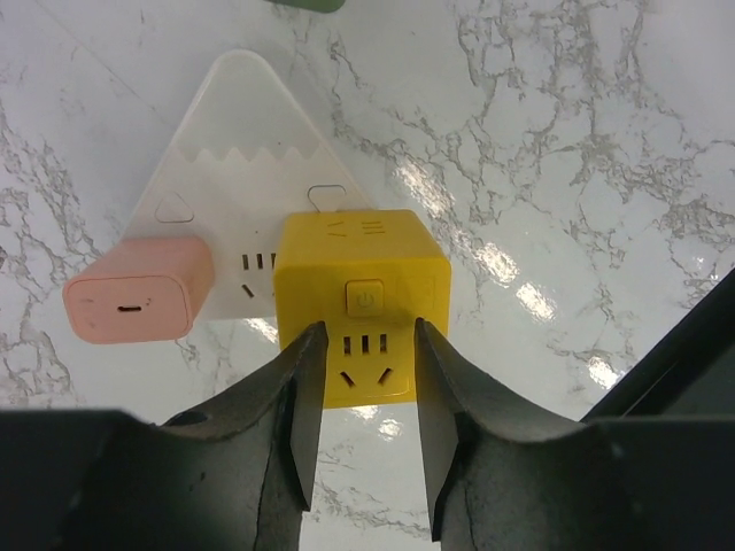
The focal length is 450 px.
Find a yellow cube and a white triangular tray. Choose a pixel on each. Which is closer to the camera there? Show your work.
Yellow cube: at (362, 299), depth ≈ 14.8 cm
White triangular tray: at (230, 126), depth ≈ 18.0 cm
Comparison: 14.8 < 18.0
Closer: yellow cube
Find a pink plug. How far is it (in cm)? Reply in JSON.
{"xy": [138, 304], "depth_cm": 15.8}
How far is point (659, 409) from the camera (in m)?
0.28
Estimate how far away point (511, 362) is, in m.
0.26
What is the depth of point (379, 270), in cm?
14.6
